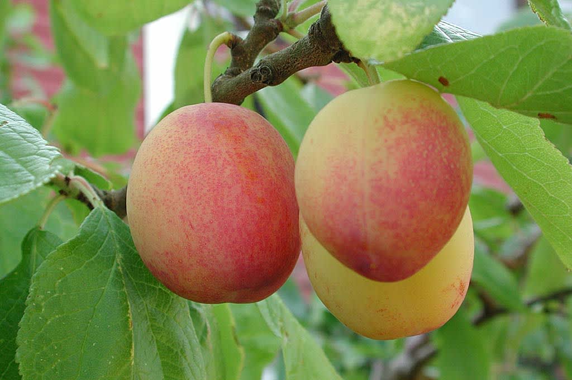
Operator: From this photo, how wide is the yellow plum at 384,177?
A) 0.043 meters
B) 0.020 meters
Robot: A
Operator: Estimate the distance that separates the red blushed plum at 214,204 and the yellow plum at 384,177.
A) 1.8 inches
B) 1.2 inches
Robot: A
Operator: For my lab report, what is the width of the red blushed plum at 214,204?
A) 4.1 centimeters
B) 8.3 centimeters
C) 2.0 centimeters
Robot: A
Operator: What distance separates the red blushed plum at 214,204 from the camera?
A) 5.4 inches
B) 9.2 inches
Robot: B
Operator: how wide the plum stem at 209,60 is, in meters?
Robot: 0.002 meters.
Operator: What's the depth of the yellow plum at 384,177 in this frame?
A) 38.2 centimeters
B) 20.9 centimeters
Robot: B
